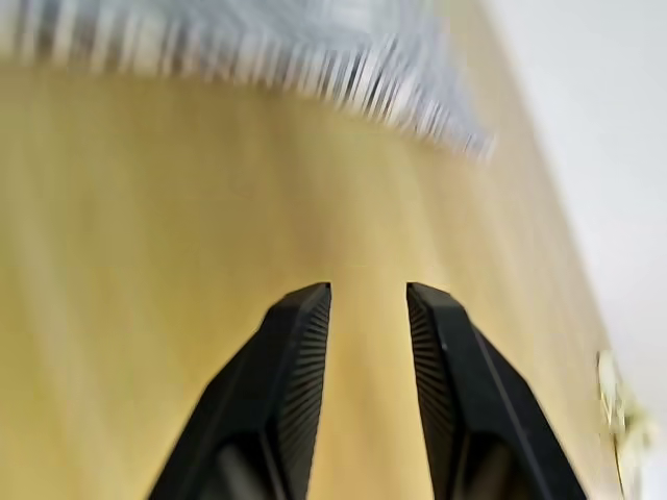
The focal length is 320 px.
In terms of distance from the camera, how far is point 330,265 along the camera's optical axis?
17.3 centimetres

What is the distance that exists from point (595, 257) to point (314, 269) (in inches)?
24.98

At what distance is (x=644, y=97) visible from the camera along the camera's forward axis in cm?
47.7

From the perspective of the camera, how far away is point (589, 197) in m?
0.560

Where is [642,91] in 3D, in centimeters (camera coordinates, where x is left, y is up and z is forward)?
(-46.7, 27.5, 47.7)

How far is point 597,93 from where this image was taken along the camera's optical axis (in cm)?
51.4

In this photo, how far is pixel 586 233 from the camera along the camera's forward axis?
1.903ft

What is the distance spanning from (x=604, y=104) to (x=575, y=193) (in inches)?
5.72

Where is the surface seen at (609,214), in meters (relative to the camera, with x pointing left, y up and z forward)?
(-0.467, 0.095, 0.549)

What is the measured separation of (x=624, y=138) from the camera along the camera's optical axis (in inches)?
19.95

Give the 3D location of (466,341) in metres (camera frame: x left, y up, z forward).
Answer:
(-0.026, -0.015, 0.066)

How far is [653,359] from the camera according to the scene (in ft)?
1.807

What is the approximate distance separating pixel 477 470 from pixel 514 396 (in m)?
0.015

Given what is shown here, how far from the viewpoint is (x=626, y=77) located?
0.485 m

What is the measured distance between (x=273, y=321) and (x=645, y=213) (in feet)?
2.274

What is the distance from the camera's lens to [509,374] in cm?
6.2
